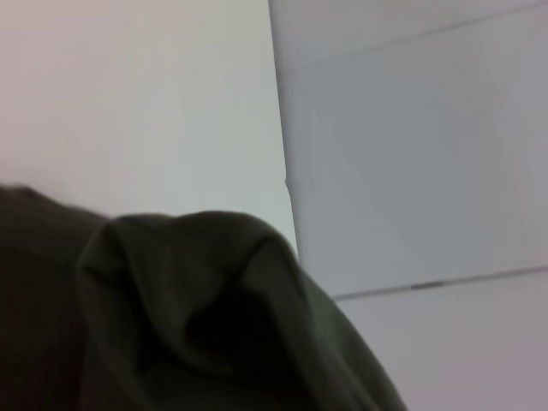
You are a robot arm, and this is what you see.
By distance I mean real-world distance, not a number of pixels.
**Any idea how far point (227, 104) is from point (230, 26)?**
Around 5.3 inches

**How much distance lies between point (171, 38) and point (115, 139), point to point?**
Around 6.7 inches

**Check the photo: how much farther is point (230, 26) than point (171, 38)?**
Around 7.6 inches

